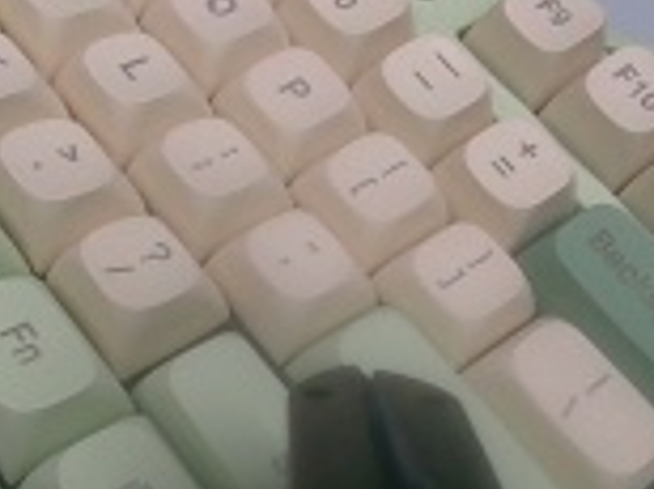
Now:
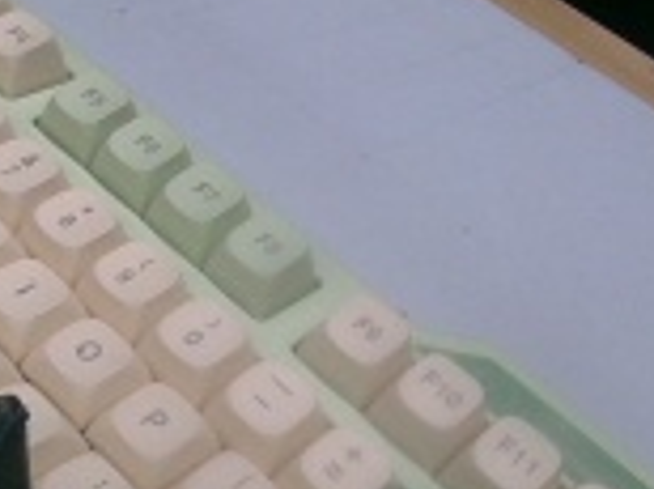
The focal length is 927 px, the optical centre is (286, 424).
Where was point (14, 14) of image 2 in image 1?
out of view
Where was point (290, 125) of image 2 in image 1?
out of view
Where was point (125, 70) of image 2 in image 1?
out of view
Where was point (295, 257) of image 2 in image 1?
out of view
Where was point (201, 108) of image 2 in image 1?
out of view
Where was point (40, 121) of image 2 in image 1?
out of view
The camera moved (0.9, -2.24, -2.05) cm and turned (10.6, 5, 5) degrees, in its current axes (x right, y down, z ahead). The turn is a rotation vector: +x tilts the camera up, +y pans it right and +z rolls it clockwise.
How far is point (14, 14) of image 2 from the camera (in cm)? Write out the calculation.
In image 1: out of view, so can't triangulate
Depth: about 22.1 cm
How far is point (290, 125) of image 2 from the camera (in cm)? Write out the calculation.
In image 1: out of view, so can't triangulate
Depth: about 29.7 cm
